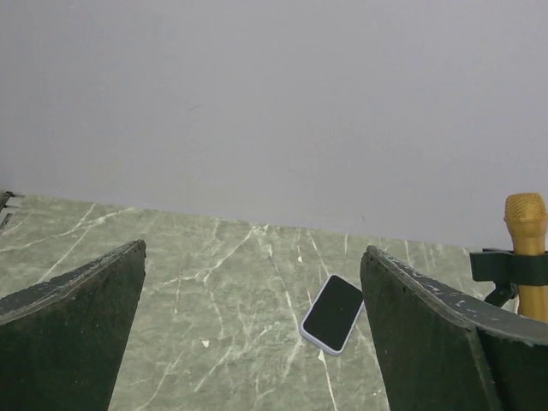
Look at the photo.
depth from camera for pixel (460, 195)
~78.9 centimeters
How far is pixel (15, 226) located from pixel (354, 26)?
~61.3 centimeters
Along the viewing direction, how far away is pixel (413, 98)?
~63.2 centimeters
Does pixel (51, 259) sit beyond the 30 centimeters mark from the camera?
Yes
